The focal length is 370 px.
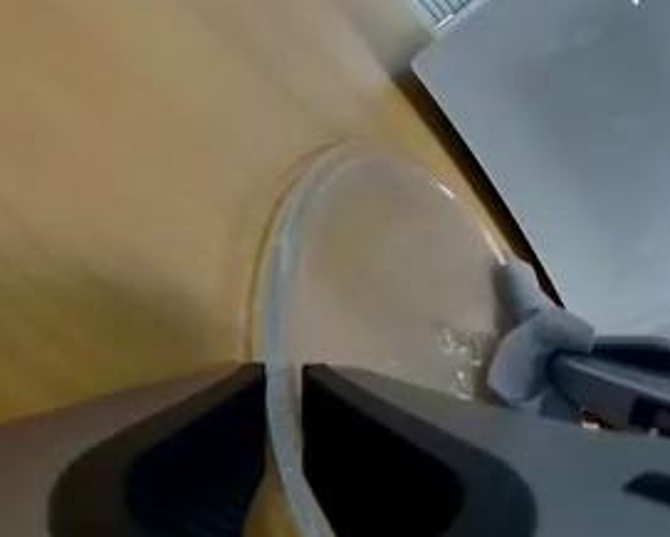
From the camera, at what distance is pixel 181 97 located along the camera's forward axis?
0.13 metres

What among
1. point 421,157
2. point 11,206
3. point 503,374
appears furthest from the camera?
point 421,157

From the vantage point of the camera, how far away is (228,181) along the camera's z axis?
0.13 meters

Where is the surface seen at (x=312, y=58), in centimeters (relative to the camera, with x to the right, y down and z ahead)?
(-1.2, -13.9, 22.3)

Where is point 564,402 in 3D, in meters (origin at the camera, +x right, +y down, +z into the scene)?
(0.149, 0.090, 0.231)

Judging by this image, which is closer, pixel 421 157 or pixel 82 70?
pixel 82 70

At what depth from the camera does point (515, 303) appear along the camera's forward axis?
266mm

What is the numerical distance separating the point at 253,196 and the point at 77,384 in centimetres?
9.1

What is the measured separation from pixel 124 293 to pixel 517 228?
411mm

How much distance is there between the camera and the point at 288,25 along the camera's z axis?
21.7cm

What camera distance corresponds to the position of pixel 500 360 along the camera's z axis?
0.22 meters

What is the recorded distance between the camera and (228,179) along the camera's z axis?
0.14 meters

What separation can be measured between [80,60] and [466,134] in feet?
1.02

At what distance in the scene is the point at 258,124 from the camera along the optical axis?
158 mm

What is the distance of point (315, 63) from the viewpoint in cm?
22.3

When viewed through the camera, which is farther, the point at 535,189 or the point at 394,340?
the point at 535,189

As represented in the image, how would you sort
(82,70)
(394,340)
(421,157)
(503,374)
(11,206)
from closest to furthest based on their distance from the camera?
(11,206)
(82,70)
(394,340)
(503,374)
(421,157)

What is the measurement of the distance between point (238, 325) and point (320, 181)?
0.07 metres

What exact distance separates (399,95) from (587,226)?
0.22 meters

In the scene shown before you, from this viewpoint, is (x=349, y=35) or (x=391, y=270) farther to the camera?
(x=349, y=35)

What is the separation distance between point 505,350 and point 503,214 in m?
0.21

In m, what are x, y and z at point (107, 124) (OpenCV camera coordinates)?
(-0.074, -0.045, 0.102)

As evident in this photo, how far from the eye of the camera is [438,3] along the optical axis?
735mm
